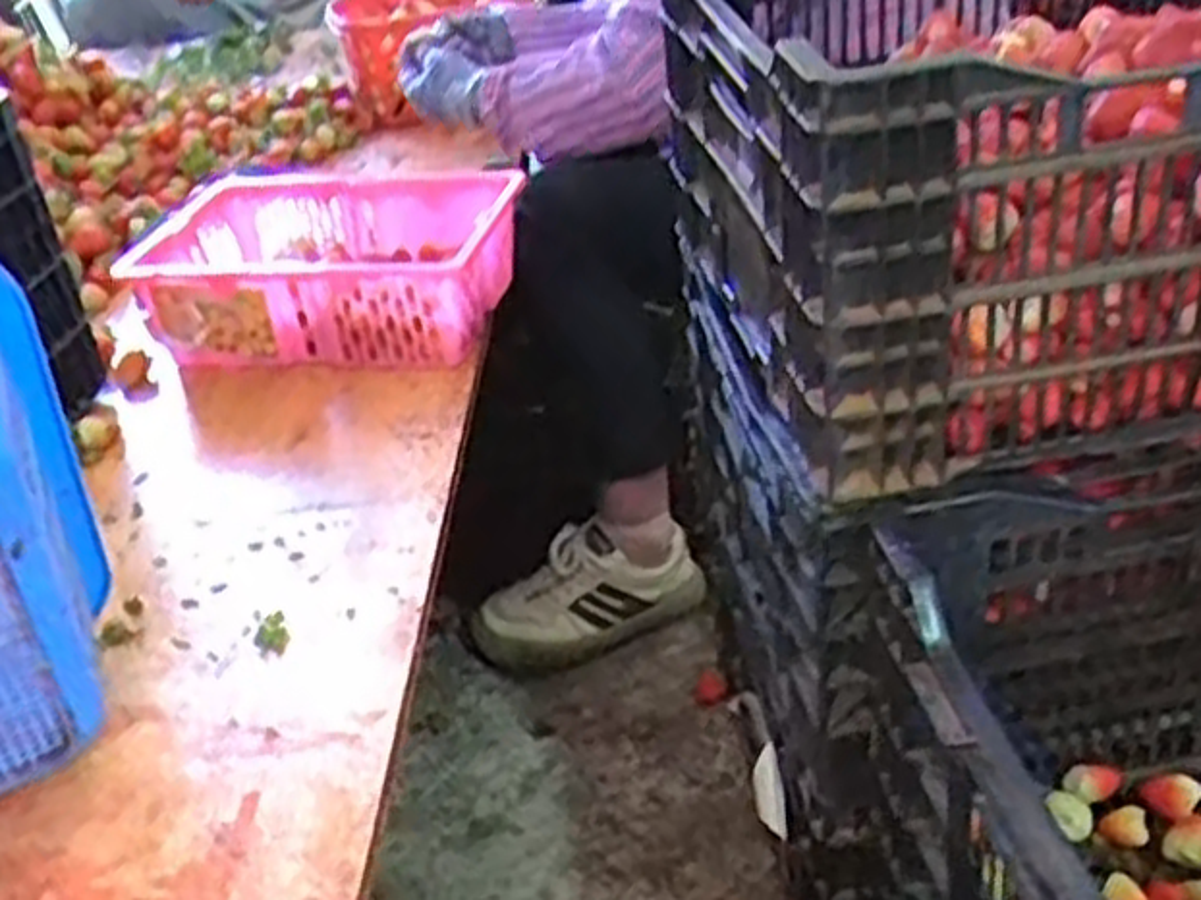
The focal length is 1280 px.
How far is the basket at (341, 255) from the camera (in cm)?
103.4
